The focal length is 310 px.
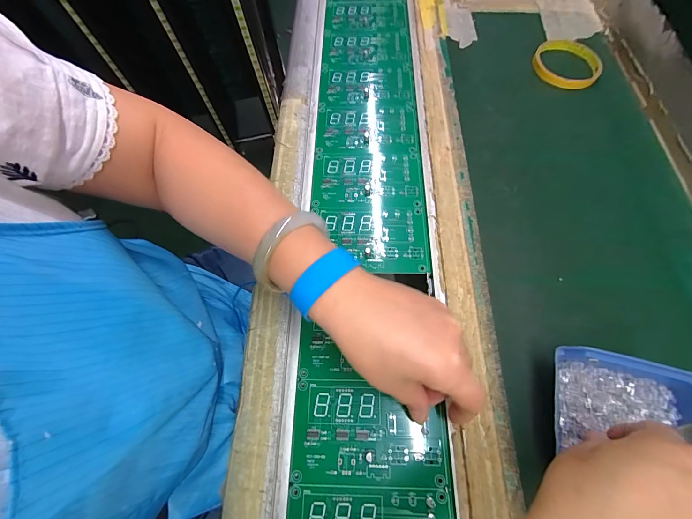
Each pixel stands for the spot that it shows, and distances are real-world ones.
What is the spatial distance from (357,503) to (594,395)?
7.75 inches

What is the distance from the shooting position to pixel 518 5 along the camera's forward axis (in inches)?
18.82

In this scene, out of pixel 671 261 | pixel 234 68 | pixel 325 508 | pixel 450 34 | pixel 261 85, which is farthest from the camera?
pixel 234 68

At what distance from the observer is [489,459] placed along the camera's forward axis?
0.770 feet

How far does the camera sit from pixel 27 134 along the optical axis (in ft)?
0.573

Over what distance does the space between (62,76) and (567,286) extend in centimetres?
42.2

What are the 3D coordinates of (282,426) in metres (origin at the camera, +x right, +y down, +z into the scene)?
(-0.051, 0.135, 0.251)

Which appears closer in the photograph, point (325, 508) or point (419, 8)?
point (325, 508)

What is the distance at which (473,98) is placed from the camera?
399mm

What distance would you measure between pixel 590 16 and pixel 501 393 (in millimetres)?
578

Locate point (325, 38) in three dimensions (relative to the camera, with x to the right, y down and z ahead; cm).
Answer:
(-3.0, -33.0, 46.2)

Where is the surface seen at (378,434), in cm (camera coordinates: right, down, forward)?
(2.6, 14.2, 25.1)

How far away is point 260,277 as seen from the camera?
0.228m

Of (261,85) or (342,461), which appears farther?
(261,85)

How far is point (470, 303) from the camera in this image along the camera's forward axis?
0.283 metres

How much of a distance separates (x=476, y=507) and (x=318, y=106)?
17.26 inches

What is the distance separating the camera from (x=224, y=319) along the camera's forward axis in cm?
38.2

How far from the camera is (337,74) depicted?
42.5 centimetres

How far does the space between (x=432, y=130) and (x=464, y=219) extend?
4.96 inches

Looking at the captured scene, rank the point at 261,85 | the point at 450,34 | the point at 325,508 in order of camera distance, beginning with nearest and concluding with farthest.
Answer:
1. the point at 325,508
2. the point at 450,34
3. the point at 261,85

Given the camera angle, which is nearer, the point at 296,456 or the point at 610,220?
the point at 296,456

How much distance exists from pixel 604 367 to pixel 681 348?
95 mm

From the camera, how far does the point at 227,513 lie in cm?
22.6
